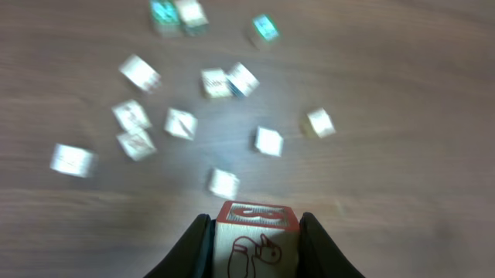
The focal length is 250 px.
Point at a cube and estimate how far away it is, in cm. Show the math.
Pixel: (257, 227)
Edges: (214, 239), (298, 241)
Span in the image = √((298 - 214)² + (241 - 239)²) = 84 px
Real span ≈ 2.7 cm
Distance = focal length × real span / span in the image = 250 × 2.7 / 84 = 8.0 cm
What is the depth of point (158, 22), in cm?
33.6
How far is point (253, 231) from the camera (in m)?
0.082
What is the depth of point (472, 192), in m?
0.487
